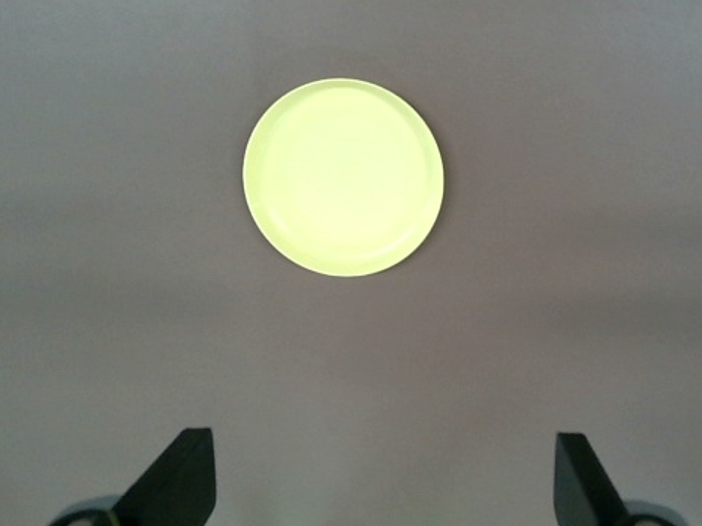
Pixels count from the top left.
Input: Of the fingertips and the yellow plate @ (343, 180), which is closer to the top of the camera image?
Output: The yellow plate @ (343, 180).
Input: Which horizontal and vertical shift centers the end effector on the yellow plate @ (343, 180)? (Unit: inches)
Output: Left by 2.6 in and up by 2.6 in.
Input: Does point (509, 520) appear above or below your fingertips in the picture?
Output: Below.
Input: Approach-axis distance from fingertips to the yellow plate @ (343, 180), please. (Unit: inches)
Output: 15.6 in.
